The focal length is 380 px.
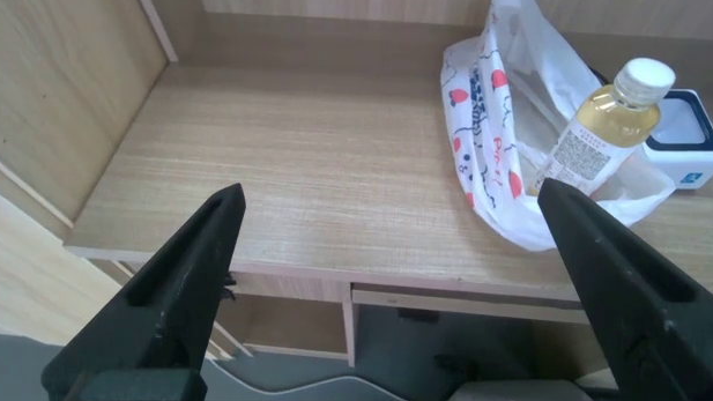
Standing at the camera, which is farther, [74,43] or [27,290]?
[27,290]

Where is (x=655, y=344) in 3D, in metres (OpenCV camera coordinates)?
(0.062, 0.030, 0.077)

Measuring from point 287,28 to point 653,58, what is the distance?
0.615 meters

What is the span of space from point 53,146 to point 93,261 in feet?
0.516

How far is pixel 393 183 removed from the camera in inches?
18.46

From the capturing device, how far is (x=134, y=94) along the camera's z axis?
0.525 m

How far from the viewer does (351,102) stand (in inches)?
21.66

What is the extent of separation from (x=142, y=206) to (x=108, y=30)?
22.8cm

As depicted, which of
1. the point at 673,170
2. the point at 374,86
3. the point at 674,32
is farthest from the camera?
the point at 674,32

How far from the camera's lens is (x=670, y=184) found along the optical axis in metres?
0.357

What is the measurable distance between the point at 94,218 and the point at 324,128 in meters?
0.300

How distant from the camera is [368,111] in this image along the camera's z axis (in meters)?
0.540

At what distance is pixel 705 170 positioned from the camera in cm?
44.5

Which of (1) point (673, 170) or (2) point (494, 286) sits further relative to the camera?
(1) point (673, 170)

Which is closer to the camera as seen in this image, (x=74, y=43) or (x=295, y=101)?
(x=74, y=43)

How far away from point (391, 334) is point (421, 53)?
761 mm

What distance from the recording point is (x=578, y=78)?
46.9 cm

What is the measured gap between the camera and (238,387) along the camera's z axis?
97.3 cm

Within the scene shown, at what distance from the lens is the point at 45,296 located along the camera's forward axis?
610 mm

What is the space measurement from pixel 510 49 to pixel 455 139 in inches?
7.77

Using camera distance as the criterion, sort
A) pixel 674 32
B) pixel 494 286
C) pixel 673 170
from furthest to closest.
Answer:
pixel 674 32 → pixel 673 170 → pixel 494 286

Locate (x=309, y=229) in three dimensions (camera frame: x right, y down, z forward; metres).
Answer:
(-0.054, 0.033, 0.429)

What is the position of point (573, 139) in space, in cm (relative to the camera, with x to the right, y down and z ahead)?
(21.6, -6.1, 37.5)
